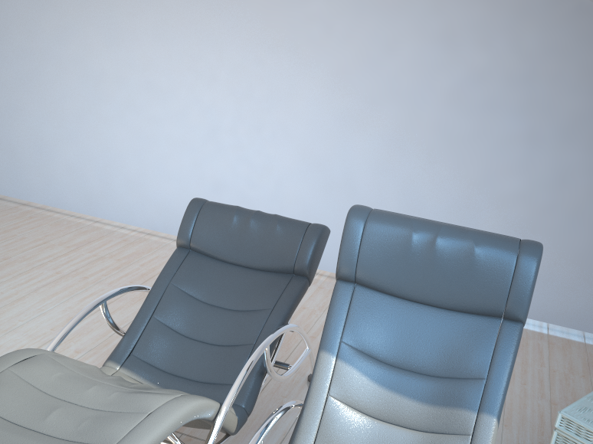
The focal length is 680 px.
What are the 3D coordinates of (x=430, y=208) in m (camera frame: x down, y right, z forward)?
(-0.10, 0.97, 4.89)

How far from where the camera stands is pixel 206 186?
17.9ft

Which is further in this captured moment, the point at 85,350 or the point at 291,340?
the point at 291,340

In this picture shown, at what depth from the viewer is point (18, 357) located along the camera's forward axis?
235 cm

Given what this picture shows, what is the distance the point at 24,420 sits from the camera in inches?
81.3

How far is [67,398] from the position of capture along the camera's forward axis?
220 centimetres

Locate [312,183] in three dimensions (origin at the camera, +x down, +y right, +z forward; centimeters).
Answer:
(-29, 12, 514)

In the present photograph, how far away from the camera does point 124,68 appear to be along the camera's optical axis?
17.8 ft

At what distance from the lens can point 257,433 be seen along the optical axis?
2.14 metres

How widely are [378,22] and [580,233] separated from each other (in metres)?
2.00

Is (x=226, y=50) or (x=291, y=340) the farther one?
(x=226, y=50)

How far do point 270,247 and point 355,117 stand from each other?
1.88 meters

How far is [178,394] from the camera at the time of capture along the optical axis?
230 centimetres

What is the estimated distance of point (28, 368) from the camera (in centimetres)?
229

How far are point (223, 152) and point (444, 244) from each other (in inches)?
122

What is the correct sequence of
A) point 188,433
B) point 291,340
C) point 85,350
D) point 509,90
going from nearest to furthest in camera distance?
point 188,433 < point 85,350 < point 291,340 < point 509,90

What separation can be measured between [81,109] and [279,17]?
1883mm

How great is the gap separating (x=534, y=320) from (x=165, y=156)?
3102mm

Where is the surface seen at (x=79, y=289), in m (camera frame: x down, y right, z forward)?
(0.45, -1.44, 4.55)

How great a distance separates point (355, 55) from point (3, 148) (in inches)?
128

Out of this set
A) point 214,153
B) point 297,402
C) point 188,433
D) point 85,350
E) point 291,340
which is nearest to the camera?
point 297,402

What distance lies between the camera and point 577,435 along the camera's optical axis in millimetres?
2752

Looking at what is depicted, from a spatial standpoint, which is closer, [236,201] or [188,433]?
[188,433]
